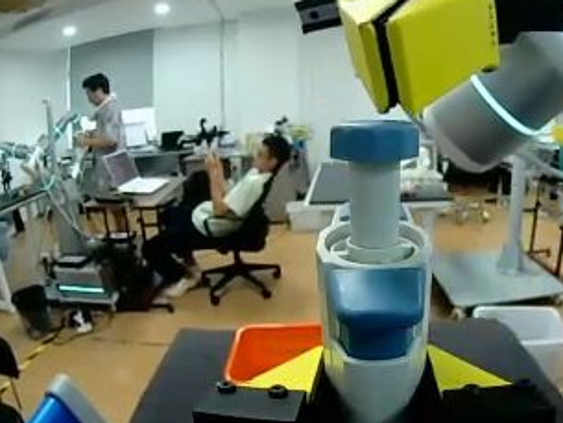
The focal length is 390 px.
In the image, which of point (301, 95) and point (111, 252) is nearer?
point (111, 252)

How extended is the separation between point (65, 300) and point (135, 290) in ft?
1.777

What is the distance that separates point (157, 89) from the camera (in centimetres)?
535.9

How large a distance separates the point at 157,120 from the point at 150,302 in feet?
11.920

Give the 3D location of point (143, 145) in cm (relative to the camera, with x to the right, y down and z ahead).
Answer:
(-200.0, -90.9, 529.2)

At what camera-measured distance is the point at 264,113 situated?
5143 mm

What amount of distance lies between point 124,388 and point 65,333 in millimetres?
777

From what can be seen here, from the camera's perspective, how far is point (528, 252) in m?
2.682

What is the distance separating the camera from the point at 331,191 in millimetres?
2043

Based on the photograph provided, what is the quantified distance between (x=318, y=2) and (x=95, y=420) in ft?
1.008

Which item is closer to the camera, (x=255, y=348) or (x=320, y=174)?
(x=255, y=348)

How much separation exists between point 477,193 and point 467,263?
259.3 centimetres

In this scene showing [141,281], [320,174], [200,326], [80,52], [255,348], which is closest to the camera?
[255,348]

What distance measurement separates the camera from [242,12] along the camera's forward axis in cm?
476.0

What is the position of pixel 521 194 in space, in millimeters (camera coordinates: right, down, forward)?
(1540, -105, 2195)

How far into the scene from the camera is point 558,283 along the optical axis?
2017 millimetres

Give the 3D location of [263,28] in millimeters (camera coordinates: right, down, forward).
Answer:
(-339, -2416, 4852)

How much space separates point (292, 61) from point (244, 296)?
3.469 meters

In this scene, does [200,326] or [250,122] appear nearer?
[200,326]

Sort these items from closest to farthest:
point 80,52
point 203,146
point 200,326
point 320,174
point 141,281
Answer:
point 200,326
point 320,174
point 141,281
point 203,146
point 80,52

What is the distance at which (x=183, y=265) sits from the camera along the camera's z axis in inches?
108.34

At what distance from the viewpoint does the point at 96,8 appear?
3664mm

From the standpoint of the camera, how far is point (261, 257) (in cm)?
326.6
